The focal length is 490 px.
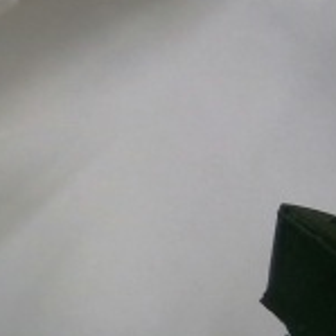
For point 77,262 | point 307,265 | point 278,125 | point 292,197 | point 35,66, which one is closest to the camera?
point 307,265

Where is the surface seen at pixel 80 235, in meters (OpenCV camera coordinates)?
(-0.035, 0.027, 0.191)

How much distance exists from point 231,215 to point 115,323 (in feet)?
0.255

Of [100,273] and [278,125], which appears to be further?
[278,125]

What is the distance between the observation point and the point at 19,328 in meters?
0.161

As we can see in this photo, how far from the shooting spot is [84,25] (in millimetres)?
257

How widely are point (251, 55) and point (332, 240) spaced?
22.3 centimetres

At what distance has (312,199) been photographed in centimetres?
25.6

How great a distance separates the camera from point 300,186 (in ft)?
0.846

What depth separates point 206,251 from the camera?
213mm

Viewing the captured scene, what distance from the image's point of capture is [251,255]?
222 mm

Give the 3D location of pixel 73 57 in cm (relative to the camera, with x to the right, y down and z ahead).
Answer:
(-4.7, -5.5, 24.2)

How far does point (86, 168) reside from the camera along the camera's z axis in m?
0.210

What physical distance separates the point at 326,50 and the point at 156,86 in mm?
127

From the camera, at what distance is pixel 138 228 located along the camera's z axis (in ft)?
0.672

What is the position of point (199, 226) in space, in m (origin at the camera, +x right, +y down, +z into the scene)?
(0.013, 0.025, 0.219)

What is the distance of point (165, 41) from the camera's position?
0.905 feet

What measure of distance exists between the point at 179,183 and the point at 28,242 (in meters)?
0.077

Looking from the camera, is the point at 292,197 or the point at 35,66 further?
the point at 292,197

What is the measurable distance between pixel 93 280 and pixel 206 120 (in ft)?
0.354

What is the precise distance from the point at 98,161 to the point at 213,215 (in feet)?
0.184

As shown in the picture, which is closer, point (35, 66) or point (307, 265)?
point (307, 265)

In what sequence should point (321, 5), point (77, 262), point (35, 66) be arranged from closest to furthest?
point (77, 262)
point (35, 66)
point (321, 5)
